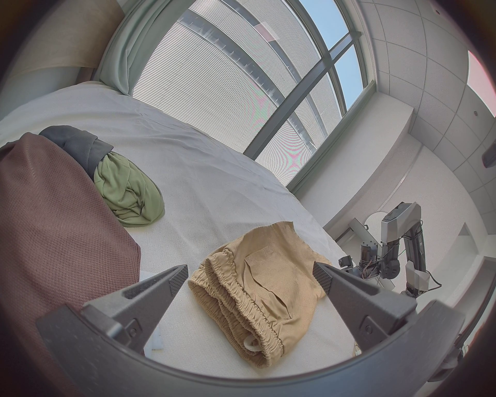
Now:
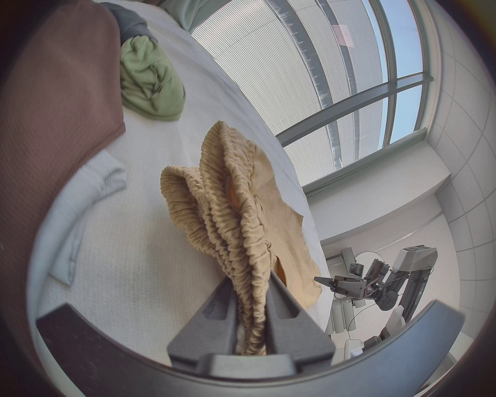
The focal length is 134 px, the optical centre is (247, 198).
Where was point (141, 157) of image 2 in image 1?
[160, 259]
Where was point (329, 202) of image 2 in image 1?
[316, 187]
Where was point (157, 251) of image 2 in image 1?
[199, 309]
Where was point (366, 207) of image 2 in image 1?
[351, 176]
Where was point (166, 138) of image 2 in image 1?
[166, 234]
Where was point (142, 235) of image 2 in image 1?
[187, 304]
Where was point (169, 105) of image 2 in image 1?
[155, 210]
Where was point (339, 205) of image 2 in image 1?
[327, 186]
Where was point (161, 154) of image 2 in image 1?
[170, 249]
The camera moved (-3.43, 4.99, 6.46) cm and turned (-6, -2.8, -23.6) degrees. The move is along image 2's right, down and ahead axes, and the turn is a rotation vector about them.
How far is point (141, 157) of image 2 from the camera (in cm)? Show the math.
Same point in image 1: (160, 259)
Lens distortion: too large to triangulate
Estimated depth ≈ 9.7 cm
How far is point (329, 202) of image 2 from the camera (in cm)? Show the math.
Same point in image 1: (316, 187)
Lens distortion: too large to triangulate
Estimated depth ≈ 189.6 cm
